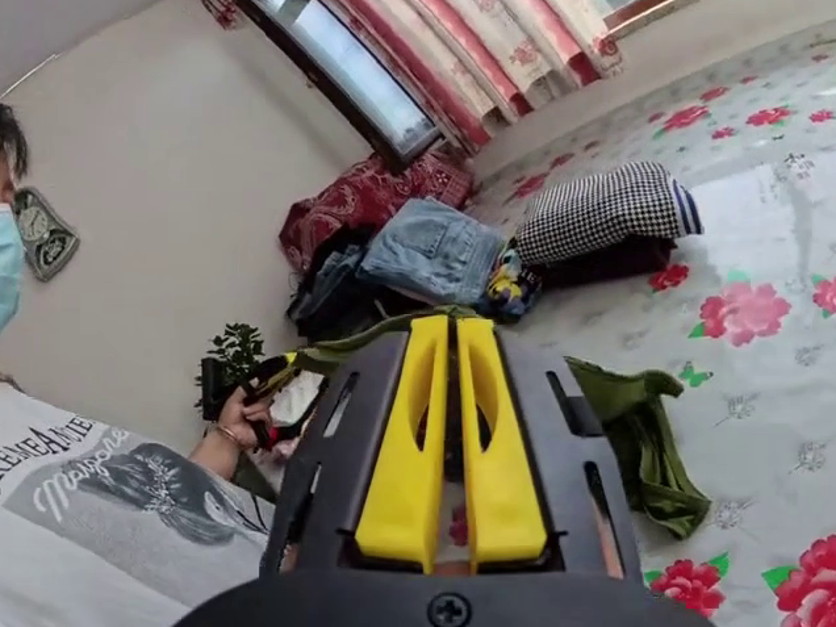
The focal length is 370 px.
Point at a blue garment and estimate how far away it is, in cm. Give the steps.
Pixel: (431, 250)
Endpoints: (414, 295), (452, 209)
Size in the image = √((452 - 414)² + (295 - 209)²) = 94 px
Real size ≈ 28.8 cm
Distance from the camera = focal length × real size / size in the image = 370 × 28.8 / 94 = 113.4 cm
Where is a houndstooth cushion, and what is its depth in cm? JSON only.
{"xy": [638, 197], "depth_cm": 68.5}
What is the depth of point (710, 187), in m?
0.77
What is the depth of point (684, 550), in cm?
34.1
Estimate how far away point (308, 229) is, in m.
1.92
